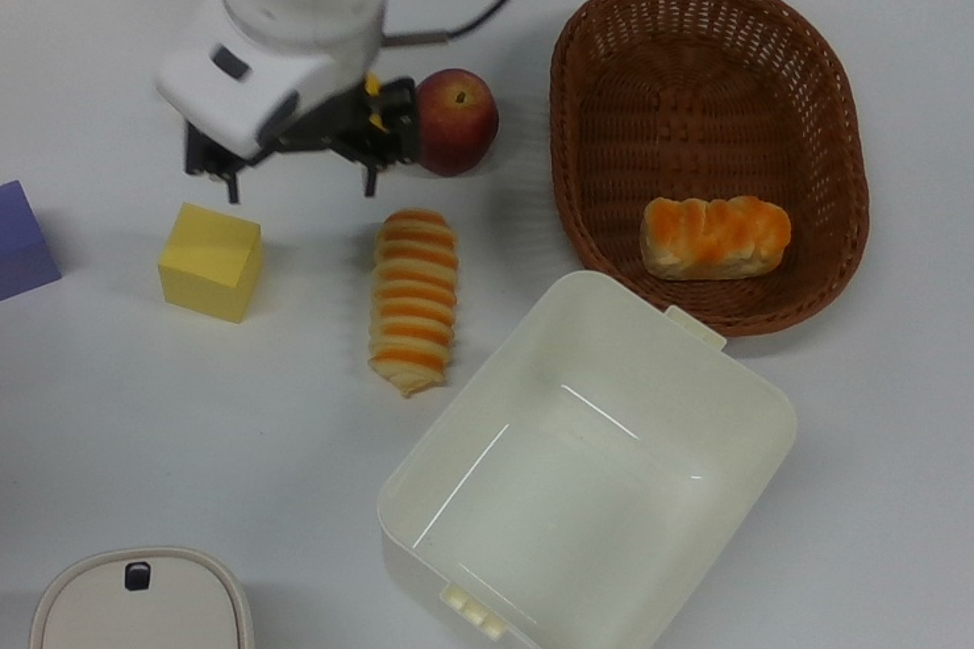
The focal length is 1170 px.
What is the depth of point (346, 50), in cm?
60.0
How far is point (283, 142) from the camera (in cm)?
71.2
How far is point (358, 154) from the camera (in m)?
0.736
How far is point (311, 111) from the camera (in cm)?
65.3
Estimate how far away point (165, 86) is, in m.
0.603
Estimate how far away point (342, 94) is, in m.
0.648
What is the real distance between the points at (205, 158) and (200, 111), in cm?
14.0
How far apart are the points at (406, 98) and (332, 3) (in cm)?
15.1
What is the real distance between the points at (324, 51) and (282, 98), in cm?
3.1
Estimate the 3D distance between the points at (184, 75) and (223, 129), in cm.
3.4
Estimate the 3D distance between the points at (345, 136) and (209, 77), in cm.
14.4
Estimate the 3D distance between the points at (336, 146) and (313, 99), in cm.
8.4
